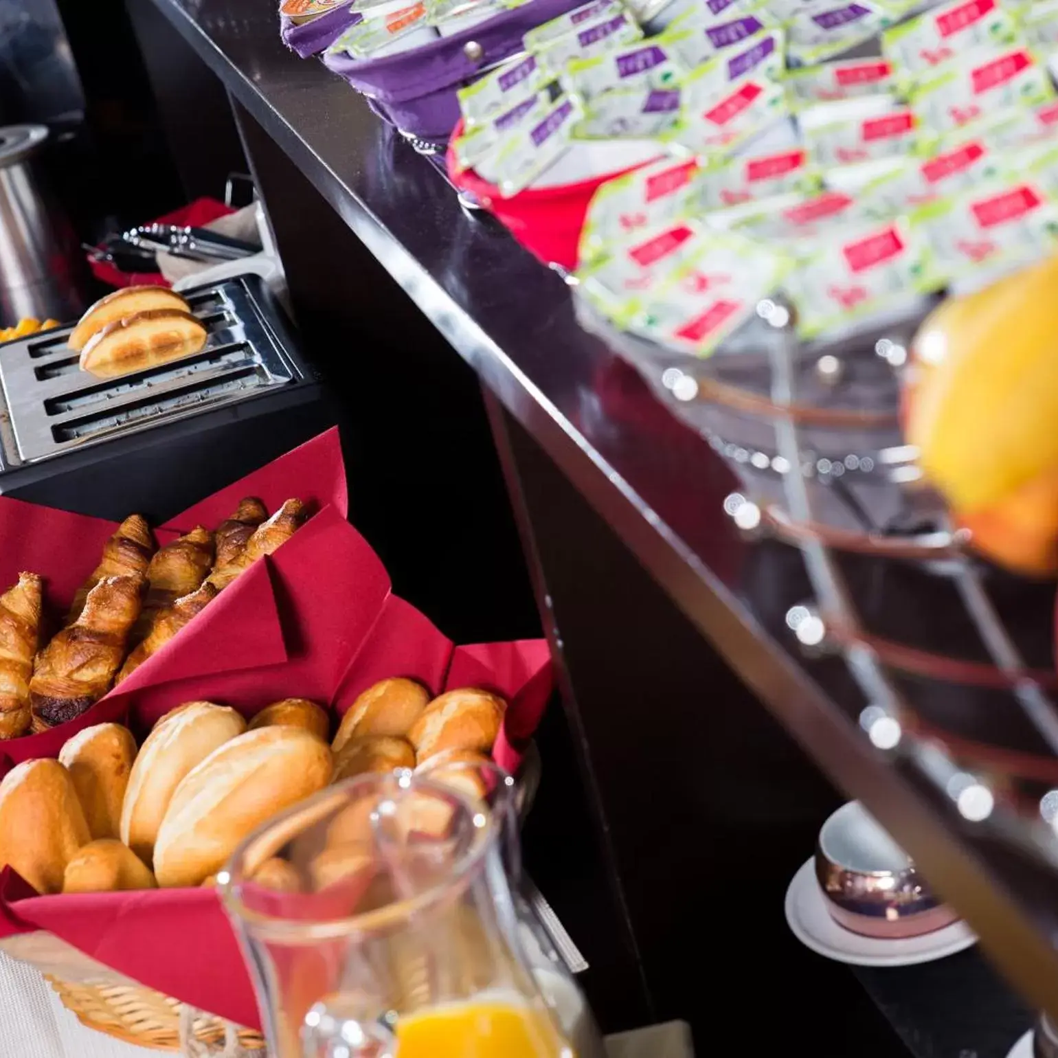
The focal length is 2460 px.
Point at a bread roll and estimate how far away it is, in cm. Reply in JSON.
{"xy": [235, 798], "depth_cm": 123.2}
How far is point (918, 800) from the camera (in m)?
0.702
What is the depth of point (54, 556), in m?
1.620
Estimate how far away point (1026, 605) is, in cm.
74.4
